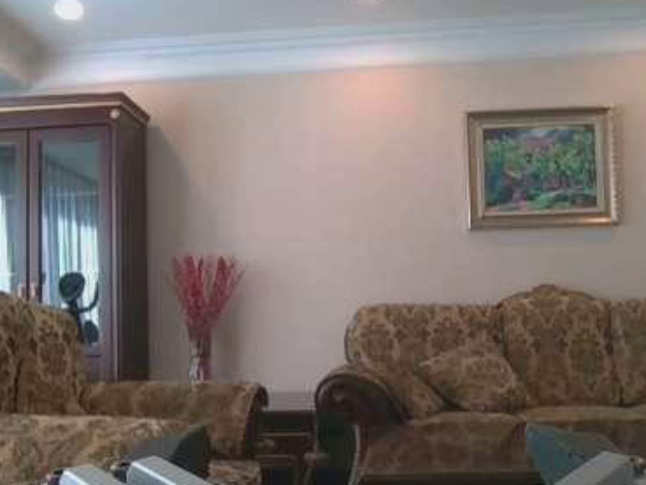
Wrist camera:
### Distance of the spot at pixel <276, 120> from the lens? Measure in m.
3.99

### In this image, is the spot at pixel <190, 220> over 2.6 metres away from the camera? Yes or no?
yes

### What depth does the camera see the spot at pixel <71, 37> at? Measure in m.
4.03

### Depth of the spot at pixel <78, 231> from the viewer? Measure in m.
3.63

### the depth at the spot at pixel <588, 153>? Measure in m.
3.78

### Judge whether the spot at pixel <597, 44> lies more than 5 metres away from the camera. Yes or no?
no

